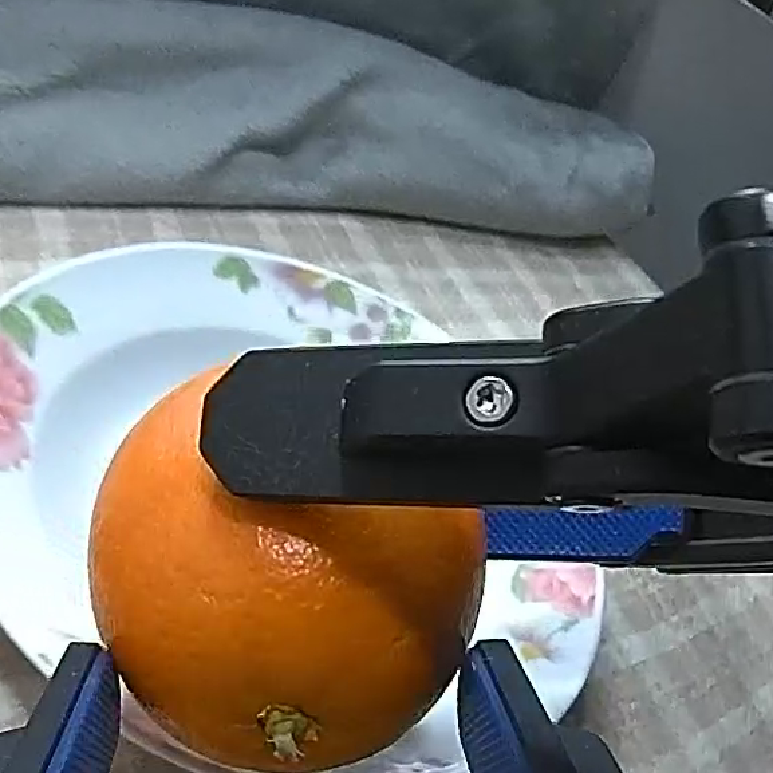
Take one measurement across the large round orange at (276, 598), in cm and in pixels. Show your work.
Real size ≈ 5.7 cm
Endpoints: (96, 497), (440, 691)
Size in pixels = √((440 - 96)² + (691 - 497)²) = 395 px
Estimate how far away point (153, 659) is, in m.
0.111
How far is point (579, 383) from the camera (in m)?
0.076
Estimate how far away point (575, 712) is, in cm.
21.8
